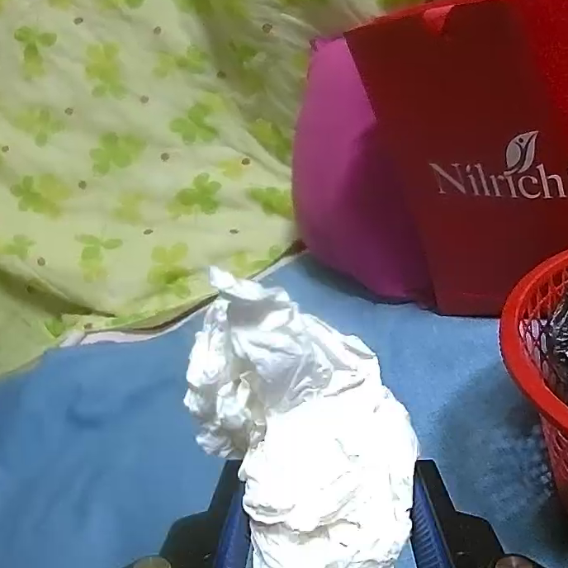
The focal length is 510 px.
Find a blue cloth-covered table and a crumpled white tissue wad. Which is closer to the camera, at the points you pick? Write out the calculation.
Blue cloth-covered table: at (92, 440), depth ~ 68.0 cm
Crumpled white tissue wad: at (304, 451), depth ~ 10.5 cm
Comparison: 10.5 < 68.0
Closer: crumpled white tissue wad
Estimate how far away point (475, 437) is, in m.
0.412
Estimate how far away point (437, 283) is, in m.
0.551
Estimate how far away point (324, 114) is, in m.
0.659
